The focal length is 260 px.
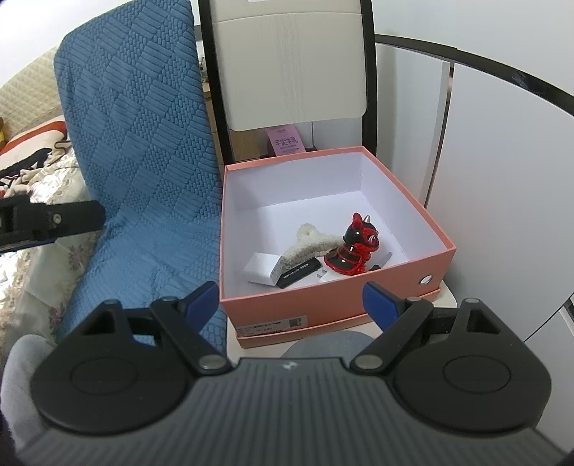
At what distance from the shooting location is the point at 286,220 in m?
0.57

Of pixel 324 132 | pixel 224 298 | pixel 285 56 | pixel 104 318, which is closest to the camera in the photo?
pixel 104 318

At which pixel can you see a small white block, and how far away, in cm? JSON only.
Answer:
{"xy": [262, 268], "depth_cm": 42.3}

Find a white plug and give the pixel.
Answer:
(324, 277)

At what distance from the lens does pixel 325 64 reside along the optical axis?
0.47 meters

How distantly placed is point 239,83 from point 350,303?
1.450 feet

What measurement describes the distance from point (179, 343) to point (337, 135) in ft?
3.82

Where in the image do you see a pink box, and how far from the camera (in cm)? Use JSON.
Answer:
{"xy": [323, 304], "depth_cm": 31.0}

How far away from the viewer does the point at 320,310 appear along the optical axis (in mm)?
318

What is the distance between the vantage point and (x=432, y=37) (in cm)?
36.5

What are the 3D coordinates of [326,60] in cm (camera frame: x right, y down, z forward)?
(7.4, -32.6, 46.3)

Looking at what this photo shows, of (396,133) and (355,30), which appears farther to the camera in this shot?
(396,133)

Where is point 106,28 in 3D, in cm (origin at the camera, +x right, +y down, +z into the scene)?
(-38.5, -40.2, 33.9)

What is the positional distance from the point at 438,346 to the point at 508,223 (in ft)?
1.29

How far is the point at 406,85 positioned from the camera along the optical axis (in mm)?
484

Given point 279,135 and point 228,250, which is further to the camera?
point 279,135

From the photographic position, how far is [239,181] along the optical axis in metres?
0.56

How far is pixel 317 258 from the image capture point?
0.47 meters

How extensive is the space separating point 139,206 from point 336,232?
477 millimetres

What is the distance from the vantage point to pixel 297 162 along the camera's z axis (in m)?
0.56

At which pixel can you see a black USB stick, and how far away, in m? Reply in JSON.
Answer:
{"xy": [298, 274], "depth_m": 0.440}
